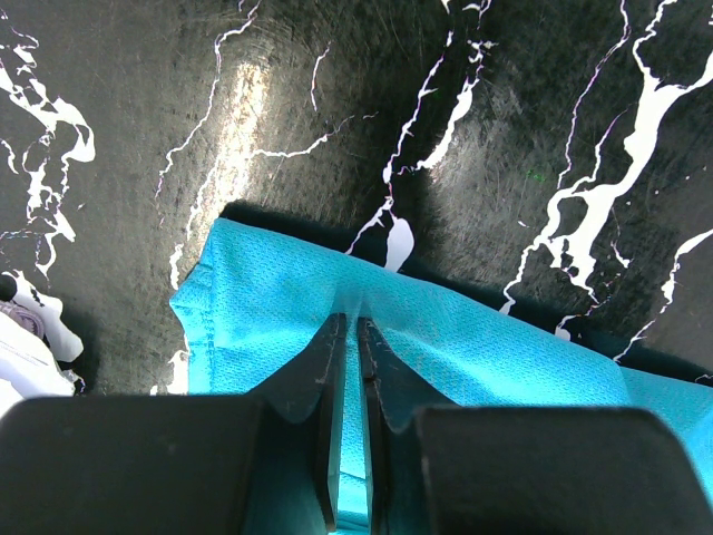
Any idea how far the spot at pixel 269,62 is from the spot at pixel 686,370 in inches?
7.0 inches
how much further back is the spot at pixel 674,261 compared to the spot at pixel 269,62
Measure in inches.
About 1.0 inches further away.
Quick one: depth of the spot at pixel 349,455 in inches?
Depth: 6.1 inches.
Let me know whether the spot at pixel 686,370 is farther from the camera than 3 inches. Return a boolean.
True
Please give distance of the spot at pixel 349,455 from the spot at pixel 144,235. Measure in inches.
approx 4.0 inches
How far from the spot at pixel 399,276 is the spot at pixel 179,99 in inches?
Around 3.2 inches, point to point.
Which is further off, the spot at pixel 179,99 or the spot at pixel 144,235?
The spot at pixel 144,235, I'd say.
